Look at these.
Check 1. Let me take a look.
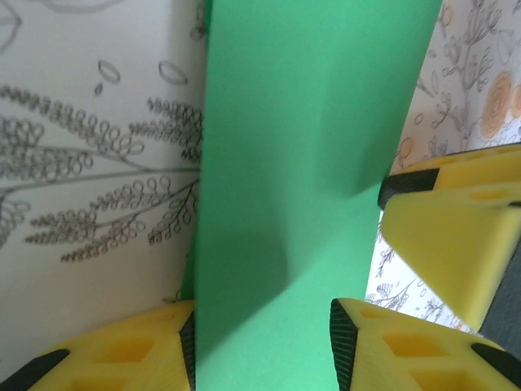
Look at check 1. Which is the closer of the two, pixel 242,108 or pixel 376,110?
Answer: Pixel 242,108.
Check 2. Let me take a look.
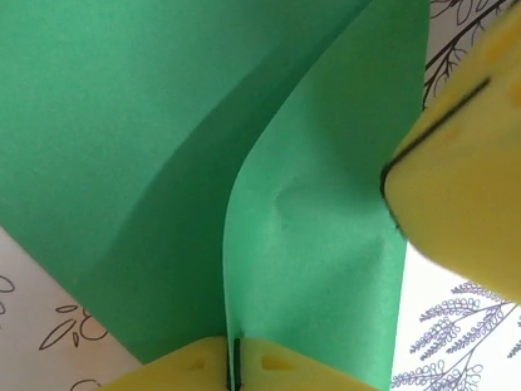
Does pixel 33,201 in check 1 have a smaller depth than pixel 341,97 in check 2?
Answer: Yes.
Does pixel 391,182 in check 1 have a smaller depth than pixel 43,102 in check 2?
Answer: No.
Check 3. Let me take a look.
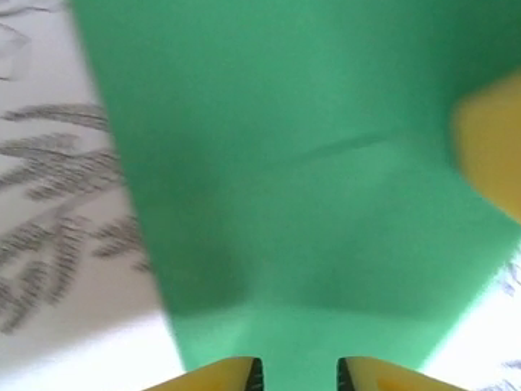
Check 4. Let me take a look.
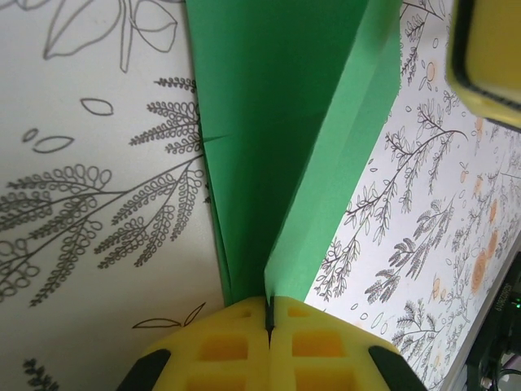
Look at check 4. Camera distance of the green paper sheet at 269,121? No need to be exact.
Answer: Roughly 8 cm.
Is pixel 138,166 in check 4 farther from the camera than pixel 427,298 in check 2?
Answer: No.
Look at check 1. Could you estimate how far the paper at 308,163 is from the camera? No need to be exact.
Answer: Roughly 10 cm.
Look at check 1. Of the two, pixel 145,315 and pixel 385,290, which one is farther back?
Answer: Pixel 385,290.
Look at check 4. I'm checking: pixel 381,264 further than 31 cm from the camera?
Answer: No.
